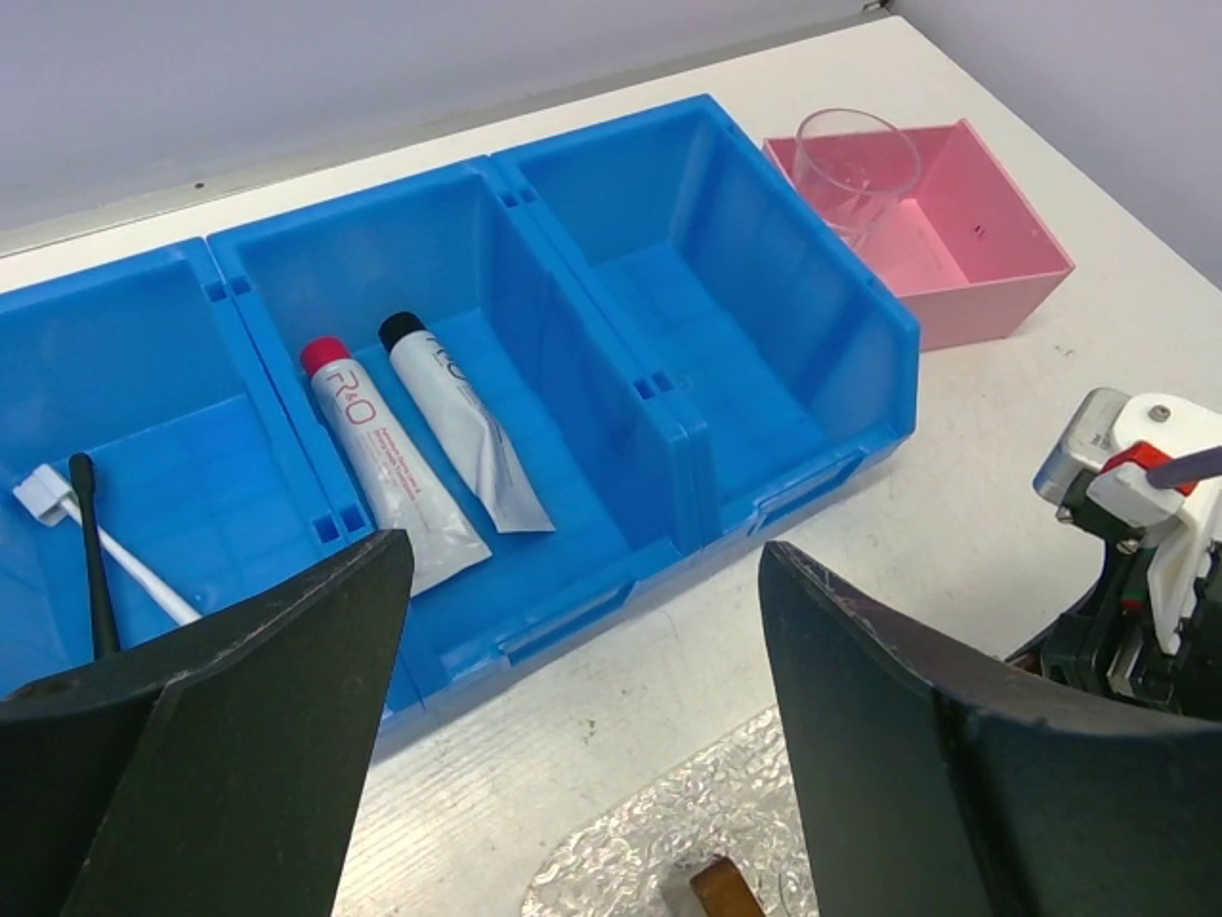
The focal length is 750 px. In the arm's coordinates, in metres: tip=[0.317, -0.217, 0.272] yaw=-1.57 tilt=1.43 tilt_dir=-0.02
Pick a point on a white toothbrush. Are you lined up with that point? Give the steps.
White toothbrush: at (44, 491)
Spot straight below the gripper: (526, 771)
Error right in the picture ≈ -0.255 m
Error up in the picture ≈ 0.118 m
Picture right, in the arm's axes = (cos(yaw), sin(yaw)) = (cos(-1.57), sin(-1.57)) = (0.001, -1.000)
Picture up, in the arm's axes = (-sin(yaw), cos(yaw)) = (1.000, 0.001)
Move = error right · picture right + error up · picture up = -0.255 · (0.001, -1.000) + 0.118 · (1.000, 0.001) = (0.118, 0.255) m
Target = tip + move = (0.317, -0.217) + (0.118, 0.255) = (0.435, 0.038) m
Length of the move = √(0.118² + 0.255²) = 0.281 m
Lined up (within 0.02 m)? 0.281 ≥ 0.02, so no
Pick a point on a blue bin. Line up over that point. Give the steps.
Blue bin: at (128, 362)
Spot straight below the gripper: (526, 771)
Error right in the picture ≈ -0.216 m
Error up in the picture ≈ 0.174 m
Picture right, in the arm's axes = (cos(yaw), sin(yaw)) = (cos(-1.57), sin(-1.57)) = (0.001, -1.000)
Picture up, in the arm's axes = (-sin(yaw), cos(yaw)) = (1.000, 0.001)
Move = error right · picture right + error up · picture up = -0.216 · (0.001, -1.000) + 0.174 · (1.000, 0.001) = (0.174, 0.216) m
Target = tip + move = (0.317, -0.217) + (0.174, 0.216) = (0.491, -0.001) m
Length of the move = √(0.174² + 0.216²) = 0.277 m
Lined up before moving (within 0.02 m)? 0.277 ≥ 0.02, so no
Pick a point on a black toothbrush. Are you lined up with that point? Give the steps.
Black toothbrush: at (79, 467)
Spot straight below the gripper: (526, 771)
Error right in the picture ≈ -0.242 m
Error up in the picture ≈ 0.132 m
Picture right, in the arm's axes = (cos(yaw), sin(yaw)) = (cos(-1.57), sin(-1.57)) = (0.001, -1.000)
Picture up, in the arm's axes = (-sin(yaw), cos(yaw)) = (1.000, 0.001)
Move = error right · picture right + error up · picture up = -0.242 · (0.001, -1.000) + 0.132 · (1.000, 0.001) = (0.132, 0.242) m
Target = tip + move = (0.317, -0.217) + (0.132, 0.242) = (0.449, 0.025) m
Length of the move = √(0.132² + 0.242²) = 0.276 m
Lined up (within 0.02 m)? 0.276 ≥ 0.02, so no
